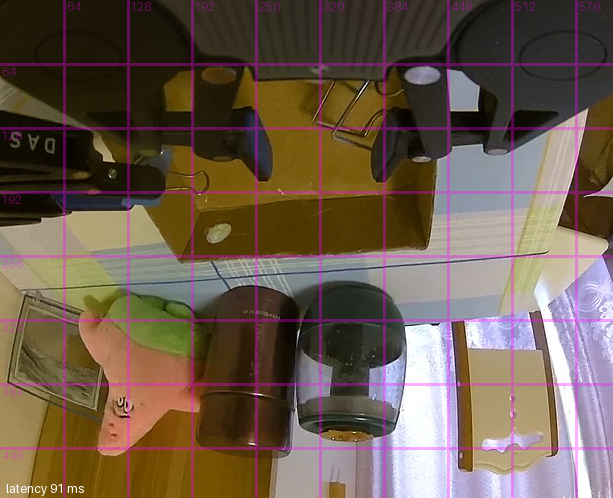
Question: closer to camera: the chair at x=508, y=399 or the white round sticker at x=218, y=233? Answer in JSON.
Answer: {"value": "white round sticker"}

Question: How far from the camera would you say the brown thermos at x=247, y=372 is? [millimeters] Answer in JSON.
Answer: {"value_mm": 357}

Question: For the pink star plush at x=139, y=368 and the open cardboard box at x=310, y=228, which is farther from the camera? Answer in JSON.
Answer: {"value": "pink star plush"}

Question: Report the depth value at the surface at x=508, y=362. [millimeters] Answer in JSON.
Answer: {"value_mm": 898}

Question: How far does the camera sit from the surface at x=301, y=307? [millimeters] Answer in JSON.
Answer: {"value_mm": 448}

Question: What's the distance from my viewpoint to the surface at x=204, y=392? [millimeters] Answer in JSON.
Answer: {"value_mm": 365}

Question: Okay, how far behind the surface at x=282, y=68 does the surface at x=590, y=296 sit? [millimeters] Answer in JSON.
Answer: {"value_mm": 1062}

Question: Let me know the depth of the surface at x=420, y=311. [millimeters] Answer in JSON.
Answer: {"value_mm": 428}

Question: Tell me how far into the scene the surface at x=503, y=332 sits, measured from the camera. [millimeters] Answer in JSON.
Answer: {"value_mm": 1144}

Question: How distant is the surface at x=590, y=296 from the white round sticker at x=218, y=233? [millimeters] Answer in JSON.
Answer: {"value_mm": 1554}

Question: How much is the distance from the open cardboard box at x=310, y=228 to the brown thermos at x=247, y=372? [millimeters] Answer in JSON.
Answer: {"value_mm": 179}

